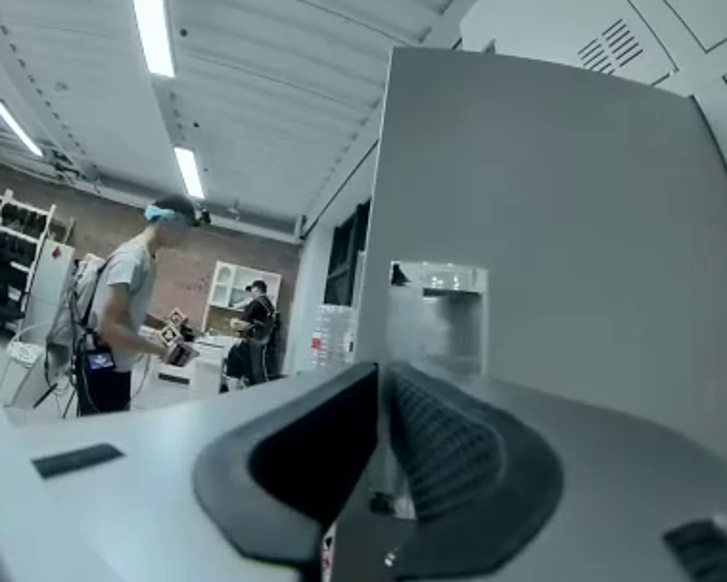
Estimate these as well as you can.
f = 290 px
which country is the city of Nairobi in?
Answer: Kenya
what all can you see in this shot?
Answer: Two dark gripper fingers, a big grey panel with a clear plastic-looking item in front, two people, shelving, a brick wall and ceiling lights.
Estimate how far from the lens the point located at (x=438, y=312) is.
Answer: Approx. 13 centimeters
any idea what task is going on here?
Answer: It's not clear, but the gripper is in front of a grey panel with a clear plastic-looking item while two people work in the background.
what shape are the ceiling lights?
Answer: They're long, thin rectangular strips.
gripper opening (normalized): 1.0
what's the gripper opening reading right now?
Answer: 1.0 normalized
